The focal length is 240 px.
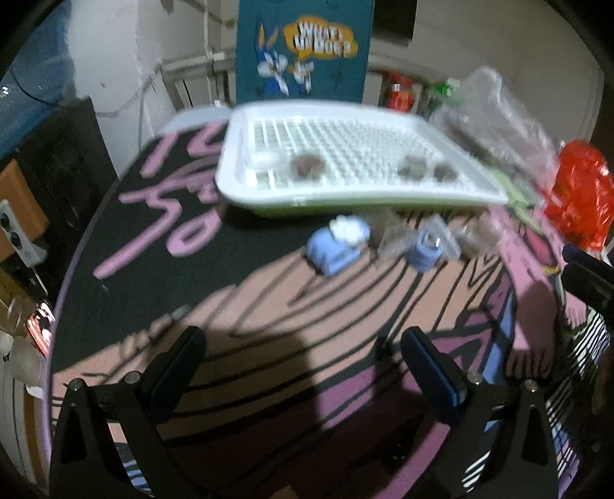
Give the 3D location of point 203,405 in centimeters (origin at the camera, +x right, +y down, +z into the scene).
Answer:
(-5.2, 7.6, 9.7)

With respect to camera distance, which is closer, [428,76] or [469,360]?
[469,360]

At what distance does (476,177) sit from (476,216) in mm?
69

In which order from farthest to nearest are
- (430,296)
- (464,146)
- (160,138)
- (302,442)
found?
(464,146) → (160,138) → (430,296) → (302,442)

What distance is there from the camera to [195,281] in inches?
5.68

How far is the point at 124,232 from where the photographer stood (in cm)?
16.6

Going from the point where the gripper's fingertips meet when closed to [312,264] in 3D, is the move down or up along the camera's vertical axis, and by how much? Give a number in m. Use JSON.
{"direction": "up", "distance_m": 0.031}

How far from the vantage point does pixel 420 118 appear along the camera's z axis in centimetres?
50.4

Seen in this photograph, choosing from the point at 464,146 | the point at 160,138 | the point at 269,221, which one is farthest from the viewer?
the point at 464,146

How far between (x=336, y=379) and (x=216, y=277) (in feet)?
0.318

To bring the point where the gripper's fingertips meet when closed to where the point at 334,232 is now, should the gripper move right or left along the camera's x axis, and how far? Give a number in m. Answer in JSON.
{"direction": "right", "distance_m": 0.019}

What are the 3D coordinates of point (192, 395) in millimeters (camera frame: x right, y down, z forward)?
(-59, 72, 99)

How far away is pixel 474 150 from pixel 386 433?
0.502 metres

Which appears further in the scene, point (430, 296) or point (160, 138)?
point (160, 138)

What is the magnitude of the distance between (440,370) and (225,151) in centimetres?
21.9

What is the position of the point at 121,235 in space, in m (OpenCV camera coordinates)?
(-0.163, -0.022, 0.163)

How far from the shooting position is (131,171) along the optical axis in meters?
0.232

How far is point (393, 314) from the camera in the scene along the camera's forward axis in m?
0.139

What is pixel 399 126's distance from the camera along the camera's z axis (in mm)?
346

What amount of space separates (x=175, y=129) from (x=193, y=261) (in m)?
0.326

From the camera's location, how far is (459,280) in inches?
6.27

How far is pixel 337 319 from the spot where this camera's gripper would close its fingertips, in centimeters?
2.0

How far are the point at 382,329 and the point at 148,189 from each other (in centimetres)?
25.5

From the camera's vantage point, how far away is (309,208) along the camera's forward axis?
0.171 meters

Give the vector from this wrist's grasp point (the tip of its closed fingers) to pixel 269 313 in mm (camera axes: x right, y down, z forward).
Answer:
(-20, -3, 5)

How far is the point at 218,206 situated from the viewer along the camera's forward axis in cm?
19.2

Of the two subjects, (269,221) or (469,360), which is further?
(269,221)
